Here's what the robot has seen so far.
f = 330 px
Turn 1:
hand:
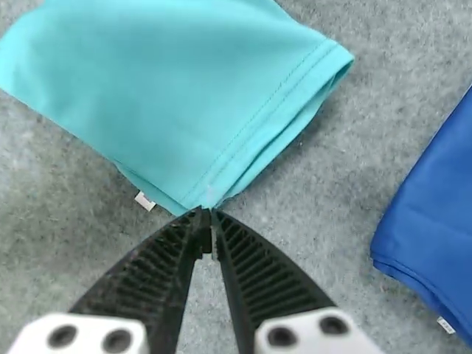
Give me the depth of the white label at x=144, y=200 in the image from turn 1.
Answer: 0.236 metres.
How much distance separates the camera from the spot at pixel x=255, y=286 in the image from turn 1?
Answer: 0.093 metres.
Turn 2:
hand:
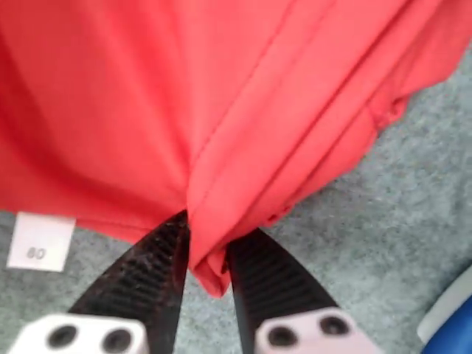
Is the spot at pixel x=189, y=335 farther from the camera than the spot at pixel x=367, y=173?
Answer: Yep.
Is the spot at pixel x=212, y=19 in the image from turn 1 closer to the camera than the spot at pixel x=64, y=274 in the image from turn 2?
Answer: Nope.
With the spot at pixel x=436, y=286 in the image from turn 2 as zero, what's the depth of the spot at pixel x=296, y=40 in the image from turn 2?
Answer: -0.037 metres.
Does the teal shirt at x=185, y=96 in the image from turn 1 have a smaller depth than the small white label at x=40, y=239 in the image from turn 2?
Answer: Nope.
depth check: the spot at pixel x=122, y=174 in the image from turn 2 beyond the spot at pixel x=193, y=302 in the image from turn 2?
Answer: Nope.
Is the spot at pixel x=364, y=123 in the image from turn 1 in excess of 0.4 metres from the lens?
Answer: Nope.
